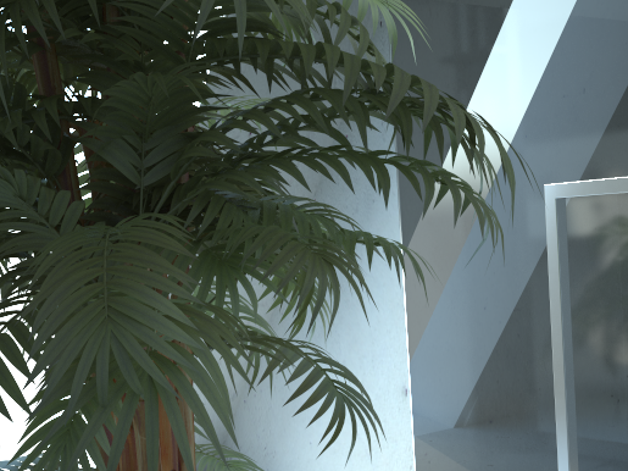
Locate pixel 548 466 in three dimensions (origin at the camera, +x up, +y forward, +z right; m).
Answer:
(-0.51, 2.35, 0.52)

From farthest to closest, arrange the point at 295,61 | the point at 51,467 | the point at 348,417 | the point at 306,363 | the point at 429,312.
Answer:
the point at 348,417 → the point at 429,312 → the point at 306,363 → the point at 295,61 → the point at 51,467

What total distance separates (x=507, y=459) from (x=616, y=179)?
76 cm

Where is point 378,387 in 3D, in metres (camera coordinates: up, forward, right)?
(-0.40, 2.80, 0.17)

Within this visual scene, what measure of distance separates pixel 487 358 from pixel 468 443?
223mm

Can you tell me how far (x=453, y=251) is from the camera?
8.38 feet

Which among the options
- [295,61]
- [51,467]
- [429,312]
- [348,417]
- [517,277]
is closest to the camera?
[51,467]

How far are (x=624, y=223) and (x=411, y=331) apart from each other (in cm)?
70

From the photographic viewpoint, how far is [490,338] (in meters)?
2.47

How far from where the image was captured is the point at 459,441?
8.43ft

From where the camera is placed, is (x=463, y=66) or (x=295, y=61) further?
(x=463, y=66)

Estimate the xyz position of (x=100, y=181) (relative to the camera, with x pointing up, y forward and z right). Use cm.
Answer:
(7, 135, -26)

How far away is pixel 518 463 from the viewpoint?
2.41 m

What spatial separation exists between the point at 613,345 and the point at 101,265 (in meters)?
1.32

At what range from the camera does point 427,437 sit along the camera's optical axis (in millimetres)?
2659

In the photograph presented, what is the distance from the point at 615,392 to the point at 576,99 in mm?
607

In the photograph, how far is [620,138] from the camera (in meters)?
2.16

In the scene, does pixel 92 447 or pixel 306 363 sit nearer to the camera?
pixel 92 447

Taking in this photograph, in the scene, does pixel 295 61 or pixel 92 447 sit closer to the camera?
pixel 92 447

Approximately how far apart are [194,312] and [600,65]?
1.46 m

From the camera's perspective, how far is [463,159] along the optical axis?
251cm

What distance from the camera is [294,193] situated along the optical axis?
2936mm

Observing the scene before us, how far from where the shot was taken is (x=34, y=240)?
3.92ft
